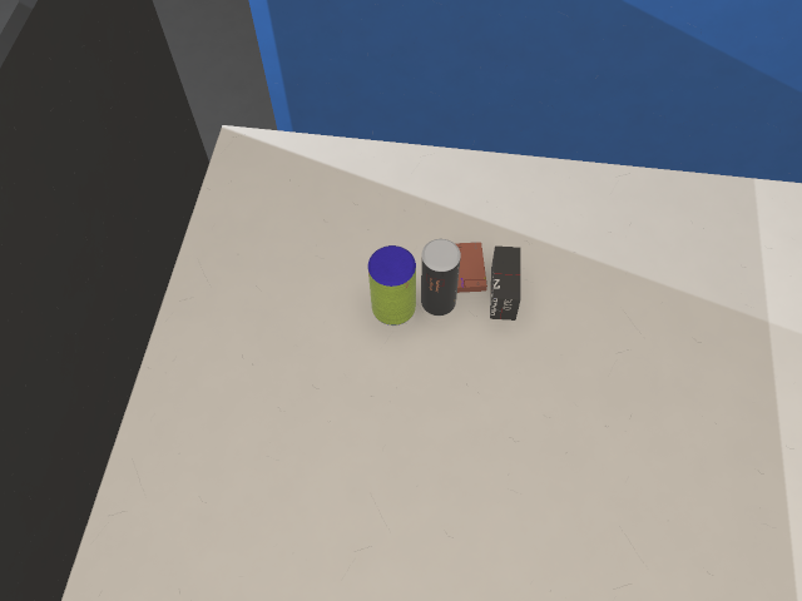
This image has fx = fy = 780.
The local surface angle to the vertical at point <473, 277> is 90 deg.
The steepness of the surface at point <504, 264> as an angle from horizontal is 0 deg.
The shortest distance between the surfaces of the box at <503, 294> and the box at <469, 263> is 0.6cm.
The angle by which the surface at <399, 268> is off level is 0 deg.
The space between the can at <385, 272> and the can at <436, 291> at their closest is 0.8cm.
